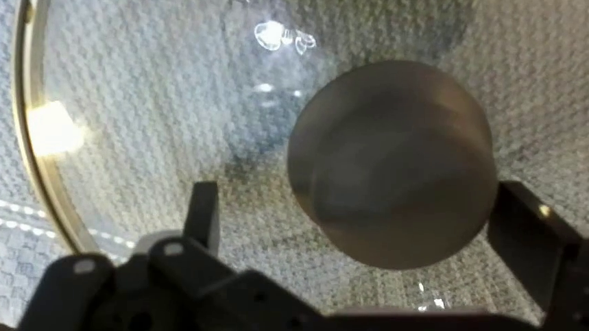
Of the point at (560, 292) and the point at (246, 173), the camera is closer to the point at (560, 292).
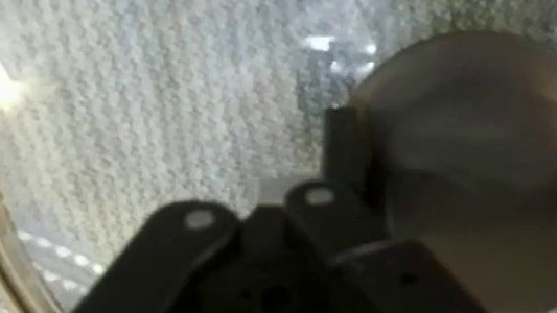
Of the point at (166, 23) and the point at (411, 184), the camera is closer to the point at (411, 184).
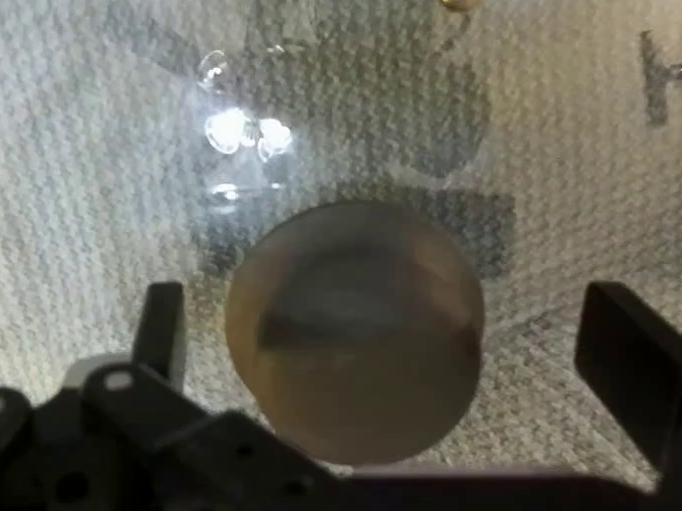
Of the point at (94, 389) and the point at (342, 298), the camera is closer to the point at (94, 389).
